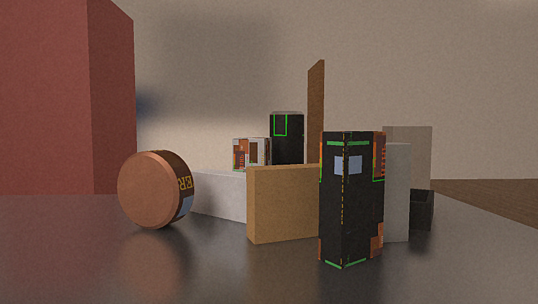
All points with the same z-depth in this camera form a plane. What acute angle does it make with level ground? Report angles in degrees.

85

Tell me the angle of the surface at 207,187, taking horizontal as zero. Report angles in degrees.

90

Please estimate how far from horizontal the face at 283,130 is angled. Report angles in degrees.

90

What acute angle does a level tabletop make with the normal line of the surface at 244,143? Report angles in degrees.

0

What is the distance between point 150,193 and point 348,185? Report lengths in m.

0.210

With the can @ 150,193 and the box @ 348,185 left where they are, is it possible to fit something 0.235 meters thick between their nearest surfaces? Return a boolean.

False

